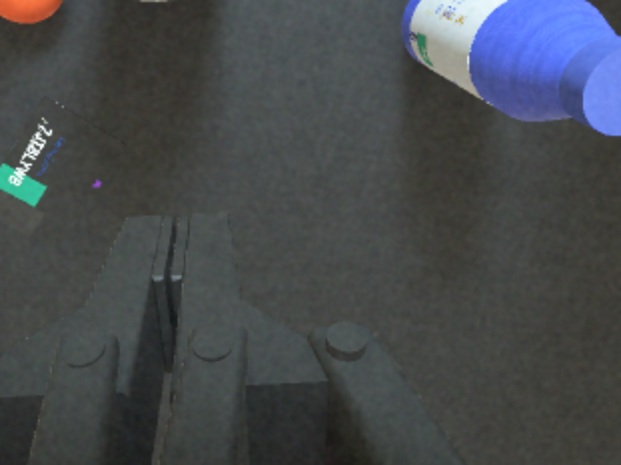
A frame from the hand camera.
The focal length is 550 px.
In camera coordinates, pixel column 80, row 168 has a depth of 31.7 centimeters.
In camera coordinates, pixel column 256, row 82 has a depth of 30.9 centimeters.
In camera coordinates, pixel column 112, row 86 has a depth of 29.6 centimeters.
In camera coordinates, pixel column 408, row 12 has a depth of 29.7 centimeters.
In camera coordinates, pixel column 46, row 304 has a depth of 35.9 centimeters.
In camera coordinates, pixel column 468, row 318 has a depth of 41.7 centimeters.
